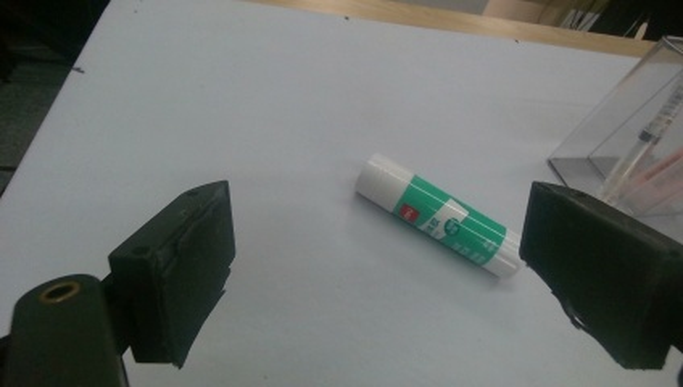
How much farther from the camera is the spot at pixel (542, 21) than the spot at pixel (588, 253)?
Options: 111 cm | 156 cm | 78 cm
156 cm
Tell me how far into the scene the glue stick @ (438, 215) sits, measured from the camera.
Options: 9 cm | 4 cm | 2 cm | 19 cm
19 cm
Determine whether the spot at pixel (435, 137) is located at a distance greater than 40 cm from the camera.
Options: No | Yes
No
Along the viewing direction, how far away is the spot at pixel (213, 202)?
Options: 2 cm | 8 cm | 1 cm | 4 cm
8 cm
Say which is nearer to the lens: the spot at pixel (242, 234) or the spot at pixel (385, 128).
Options: the spot at pixel (385, 128) | the spot at pixel (242, 234)
the spot at pixel (242, 234)
Where along the depth axis is the spot at pixel (261, 255), counting from the camera?
Options: 37 cm | 18 cm
18 cm
Straight-line distance, the spot at pixel (242, 234) to the glue stick @ (438, 215)?
Options: 18 cm | 10 cm
10 cm
